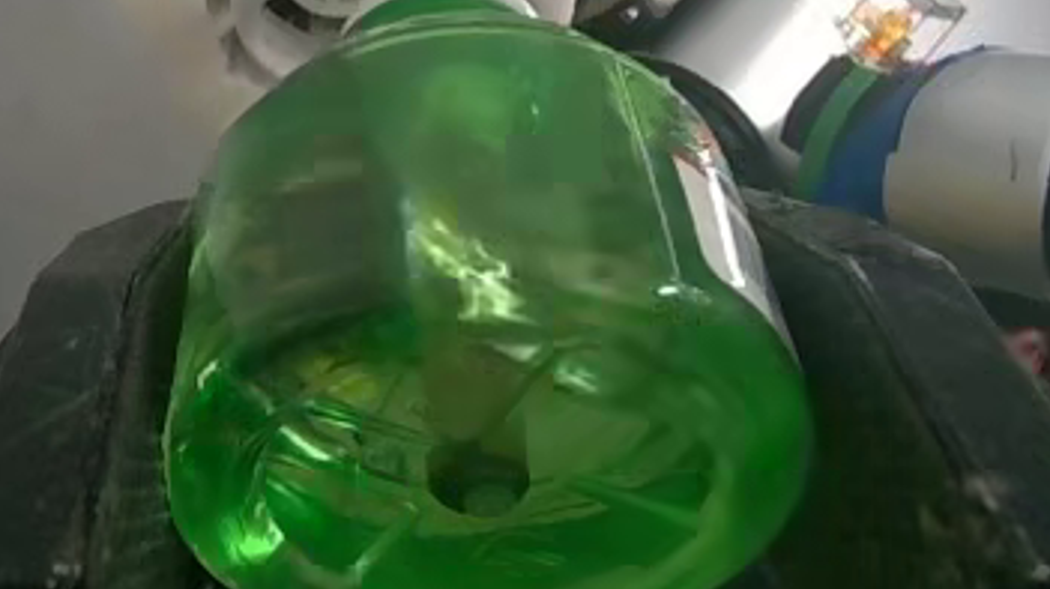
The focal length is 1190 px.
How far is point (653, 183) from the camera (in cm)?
7.6
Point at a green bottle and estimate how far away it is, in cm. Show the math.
Pixel: (492, 405)
Edge pixels: (166, 430), (746, 230)
Span in the image = √((746 − 166)² + (430 − 230)²) = 614 px
Physical span ≈ 3.9 cm
Distance = focal length × physical span / span in the image = 1190 × 3.9 / 614 = 7.6 cm
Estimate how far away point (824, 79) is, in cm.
31.9
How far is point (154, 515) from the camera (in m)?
0.075
